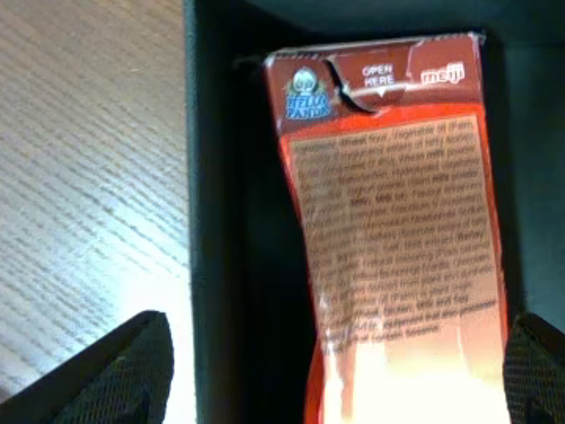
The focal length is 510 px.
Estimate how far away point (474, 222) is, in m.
0.139
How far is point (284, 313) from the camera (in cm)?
18.2
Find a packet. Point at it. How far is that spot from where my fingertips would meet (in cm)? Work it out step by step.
Where the fingertips would meet: pixel (330, 340), depth ≈ 9.5 cm
Packet: pixel (379, 104), depth ≈ 13.7 cm
Ahead = object depth - fingertip depth = 13.7 - 9.5 = 4.2 cm
Right of the fingertips ≈ 1.3 cm
Down from the fingertips ≈ -4.8 cm
Distance = sqrt(ahead^2 + right^2 + down^2) = sqrt(4.2^2 + 1.3^2 + (-4.8)^2) = 6.5 cm
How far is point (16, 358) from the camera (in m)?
0.181
